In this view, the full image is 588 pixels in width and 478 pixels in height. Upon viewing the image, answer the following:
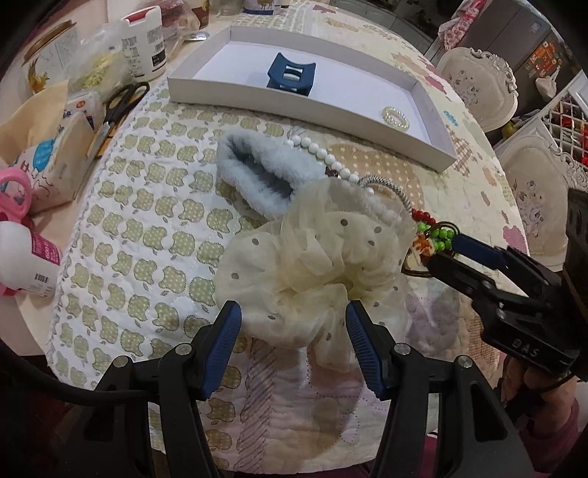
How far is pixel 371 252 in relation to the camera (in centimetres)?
11.8

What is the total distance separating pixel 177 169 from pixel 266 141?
83mm

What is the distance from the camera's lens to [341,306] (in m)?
0.130

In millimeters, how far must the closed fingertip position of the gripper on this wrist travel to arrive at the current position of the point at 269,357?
41

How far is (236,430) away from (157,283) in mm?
115

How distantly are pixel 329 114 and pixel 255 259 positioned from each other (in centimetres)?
15.9

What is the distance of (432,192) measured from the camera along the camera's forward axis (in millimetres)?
221

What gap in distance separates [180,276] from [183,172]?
0.085 meters

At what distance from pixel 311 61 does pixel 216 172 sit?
25.6cm

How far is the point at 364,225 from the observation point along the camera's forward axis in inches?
4.61

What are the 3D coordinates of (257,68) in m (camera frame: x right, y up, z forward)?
(-0.048, 0.231, 0.224)

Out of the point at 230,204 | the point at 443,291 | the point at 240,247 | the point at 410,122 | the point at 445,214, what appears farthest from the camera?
the point at 410,122

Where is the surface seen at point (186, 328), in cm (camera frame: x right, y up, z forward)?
(-7.0, -5.3, 12.9)

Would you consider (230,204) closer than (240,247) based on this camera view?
No

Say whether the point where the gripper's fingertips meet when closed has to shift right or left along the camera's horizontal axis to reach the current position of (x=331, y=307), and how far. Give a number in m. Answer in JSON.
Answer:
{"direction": "right", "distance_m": 0.022}

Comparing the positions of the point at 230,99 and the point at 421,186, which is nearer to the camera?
the point at 230,99

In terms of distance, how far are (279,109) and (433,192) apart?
0.193 m

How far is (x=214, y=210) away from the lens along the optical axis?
0.519ft

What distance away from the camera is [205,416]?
0.362 ft

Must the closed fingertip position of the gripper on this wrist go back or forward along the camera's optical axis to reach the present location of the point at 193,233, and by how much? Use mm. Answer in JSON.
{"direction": "forward", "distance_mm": 19}

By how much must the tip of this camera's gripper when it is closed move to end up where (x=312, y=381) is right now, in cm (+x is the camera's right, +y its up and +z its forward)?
(1.3, -5.8, 0.5)

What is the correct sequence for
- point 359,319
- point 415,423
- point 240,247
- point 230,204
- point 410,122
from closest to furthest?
point 415,423
point 359,319
point 240,247
point 230,204
point 410,122

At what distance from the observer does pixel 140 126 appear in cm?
16.1

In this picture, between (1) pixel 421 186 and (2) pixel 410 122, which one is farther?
(2) pixel 410 122

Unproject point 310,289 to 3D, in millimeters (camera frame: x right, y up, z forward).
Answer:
(9, -24, 127)

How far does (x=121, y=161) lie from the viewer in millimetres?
150

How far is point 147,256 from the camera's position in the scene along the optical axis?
0.136 m
